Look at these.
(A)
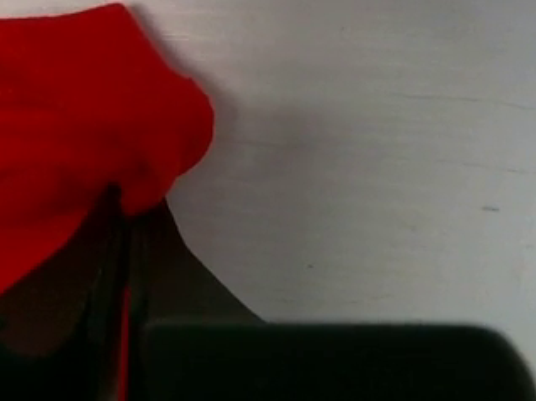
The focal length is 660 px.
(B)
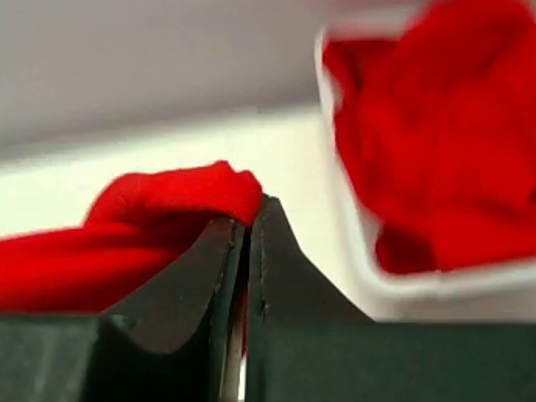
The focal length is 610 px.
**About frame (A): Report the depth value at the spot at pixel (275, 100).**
~13.9 cm

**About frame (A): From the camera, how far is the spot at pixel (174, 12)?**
~13.1 cm

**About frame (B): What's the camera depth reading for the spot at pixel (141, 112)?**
~79.2 cm

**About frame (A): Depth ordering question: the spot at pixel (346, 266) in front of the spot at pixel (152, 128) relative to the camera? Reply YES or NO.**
NO

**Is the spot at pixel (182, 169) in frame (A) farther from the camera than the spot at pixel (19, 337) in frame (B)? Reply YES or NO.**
YES

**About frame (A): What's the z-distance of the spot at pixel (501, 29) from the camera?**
~13.3 cm

